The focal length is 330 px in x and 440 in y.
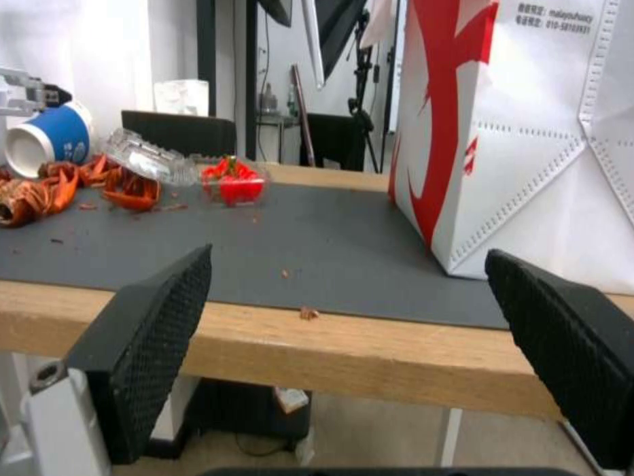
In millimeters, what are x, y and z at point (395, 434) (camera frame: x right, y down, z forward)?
(297, 558, 1232)

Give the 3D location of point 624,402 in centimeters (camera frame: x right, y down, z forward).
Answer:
(6.4, 2.6, 6.7)

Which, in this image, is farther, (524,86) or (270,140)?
(270,140)

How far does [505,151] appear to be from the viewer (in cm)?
25.3

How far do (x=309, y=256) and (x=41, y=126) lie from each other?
0.472 meters

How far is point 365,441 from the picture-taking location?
3.921 ft

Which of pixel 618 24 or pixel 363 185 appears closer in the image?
pixel 618 24

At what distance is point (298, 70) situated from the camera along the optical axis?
2765mm

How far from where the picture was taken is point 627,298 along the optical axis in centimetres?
26.4

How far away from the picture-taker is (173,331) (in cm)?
9.1

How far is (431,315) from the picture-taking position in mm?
217

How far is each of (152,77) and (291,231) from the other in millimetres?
694

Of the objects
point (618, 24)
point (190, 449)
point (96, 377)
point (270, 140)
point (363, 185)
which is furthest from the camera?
point (270, 140)

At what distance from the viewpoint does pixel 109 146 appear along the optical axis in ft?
1.278

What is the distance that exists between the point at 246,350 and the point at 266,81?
2785mm

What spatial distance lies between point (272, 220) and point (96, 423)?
324mm

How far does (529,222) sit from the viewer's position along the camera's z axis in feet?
0.859

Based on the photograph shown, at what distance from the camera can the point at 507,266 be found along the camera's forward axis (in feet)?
0.356

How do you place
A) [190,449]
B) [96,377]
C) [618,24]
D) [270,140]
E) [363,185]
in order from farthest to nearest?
[270,140]
[190,449]
[363,185]
[618,24]
[96,377]

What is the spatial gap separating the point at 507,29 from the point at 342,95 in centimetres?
267.2

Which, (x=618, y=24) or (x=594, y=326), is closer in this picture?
(x=594, y=326)

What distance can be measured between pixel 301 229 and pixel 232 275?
12.3 cm

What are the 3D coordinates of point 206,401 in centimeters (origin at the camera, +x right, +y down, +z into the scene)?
(-40.9, 45.6, 122.1)
